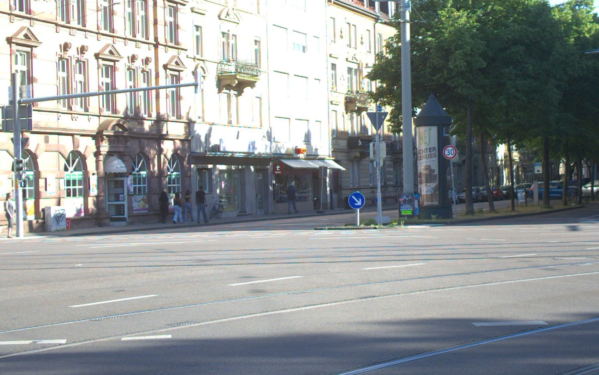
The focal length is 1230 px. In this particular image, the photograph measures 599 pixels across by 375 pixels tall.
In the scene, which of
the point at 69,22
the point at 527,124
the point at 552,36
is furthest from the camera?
the point at 527,124

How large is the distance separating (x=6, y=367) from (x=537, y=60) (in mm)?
48709

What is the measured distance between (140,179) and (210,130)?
8.23 metres

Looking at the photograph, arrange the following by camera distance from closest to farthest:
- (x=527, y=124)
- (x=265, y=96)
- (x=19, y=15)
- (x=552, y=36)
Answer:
1. (x=19, y=15)
2. (x=552, y=36)
3. (x=527, y=124)
4. (x=265, y=96)

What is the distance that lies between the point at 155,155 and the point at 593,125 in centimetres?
3232

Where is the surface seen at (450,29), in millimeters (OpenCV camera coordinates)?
(6749, -7008, 55131)

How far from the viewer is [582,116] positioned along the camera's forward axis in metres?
67.9

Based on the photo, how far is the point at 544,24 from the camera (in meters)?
57.0

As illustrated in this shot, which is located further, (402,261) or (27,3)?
(27,3)

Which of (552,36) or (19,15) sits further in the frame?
(552,36)

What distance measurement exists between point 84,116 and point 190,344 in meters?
44.9

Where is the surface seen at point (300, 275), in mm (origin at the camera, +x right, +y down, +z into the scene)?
(22, 1312, 18417)

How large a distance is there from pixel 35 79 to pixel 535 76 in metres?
22.5

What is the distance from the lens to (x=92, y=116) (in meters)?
55.6

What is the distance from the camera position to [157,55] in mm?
61435

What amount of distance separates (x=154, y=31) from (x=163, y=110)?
3.98 metres

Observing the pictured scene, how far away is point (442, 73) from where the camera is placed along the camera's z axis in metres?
56.1

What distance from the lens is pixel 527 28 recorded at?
5527 centimetres

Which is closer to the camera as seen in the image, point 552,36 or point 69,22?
point 69,22

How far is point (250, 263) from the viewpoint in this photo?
22.0m

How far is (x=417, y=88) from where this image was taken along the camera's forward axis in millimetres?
49679

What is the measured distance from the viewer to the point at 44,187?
171 ft

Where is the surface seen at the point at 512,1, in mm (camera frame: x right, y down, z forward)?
(9693, -8379, 55940)
